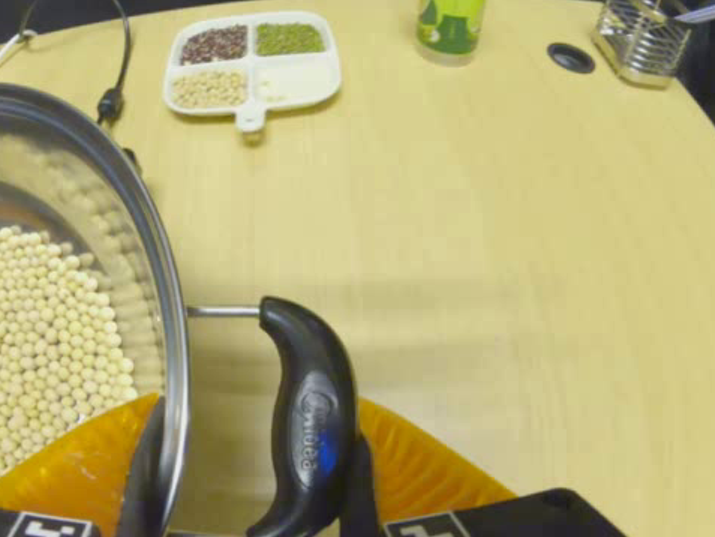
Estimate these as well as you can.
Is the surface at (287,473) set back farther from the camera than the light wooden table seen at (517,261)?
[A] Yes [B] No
B
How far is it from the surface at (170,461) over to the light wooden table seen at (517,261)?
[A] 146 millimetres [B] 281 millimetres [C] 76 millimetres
B
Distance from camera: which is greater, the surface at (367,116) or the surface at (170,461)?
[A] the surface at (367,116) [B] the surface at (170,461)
A
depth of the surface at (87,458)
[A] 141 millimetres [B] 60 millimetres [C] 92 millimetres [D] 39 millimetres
C
